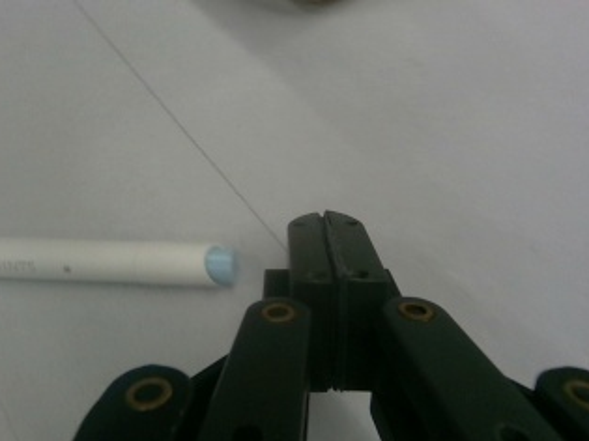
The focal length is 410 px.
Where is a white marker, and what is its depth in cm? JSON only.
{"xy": [58, 262], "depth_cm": 12.2}
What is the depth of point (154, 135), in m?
0.15
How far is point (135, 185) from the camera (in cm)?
14.2
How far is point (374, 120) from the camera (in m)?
0.15
